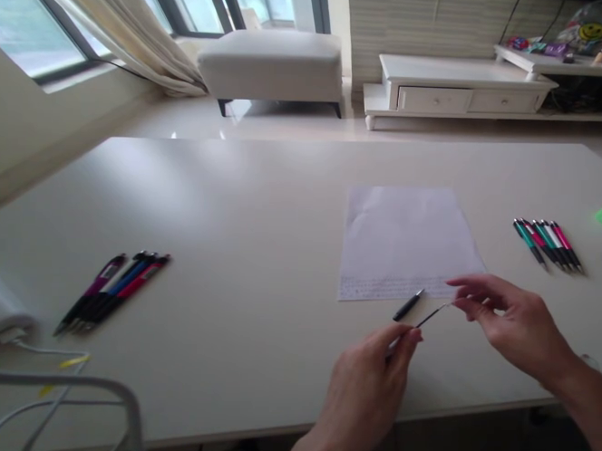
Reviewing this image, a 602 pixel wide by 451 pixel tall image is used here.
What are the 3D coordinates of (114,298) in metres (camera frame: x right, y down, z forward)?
(-0.213, 0.116, 0.460)

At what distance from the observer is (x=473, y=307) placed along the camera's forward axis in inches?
9.88

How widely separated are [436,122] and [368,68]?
0.608 meters

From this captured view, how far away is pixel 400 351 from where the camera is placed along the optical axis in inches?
10.38

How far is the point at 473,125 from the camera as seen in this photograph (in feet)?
4.772

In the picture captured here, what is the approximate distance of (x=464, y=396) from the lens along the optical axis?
0.905ft

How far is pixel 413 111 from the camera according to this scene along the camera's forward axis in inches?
53.08

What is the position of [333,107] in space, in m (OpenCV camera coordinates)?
(0.182, -0.899, 1.624)

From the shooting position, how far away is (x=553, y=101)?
127.4cm

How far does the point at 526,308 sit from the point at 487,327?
4.4 cm

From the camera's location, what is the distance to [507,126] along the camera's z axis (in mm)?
1365

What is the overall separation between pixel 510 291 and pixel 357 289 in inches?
8.19

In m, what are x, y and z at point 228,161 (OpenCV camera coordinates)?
(-0.392, -0.504, 1.901)

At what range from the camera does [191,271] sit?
160.0cm

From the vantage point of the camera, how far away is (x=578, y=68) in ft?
3.385

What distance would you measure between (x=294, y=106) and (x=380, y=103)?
0.504m
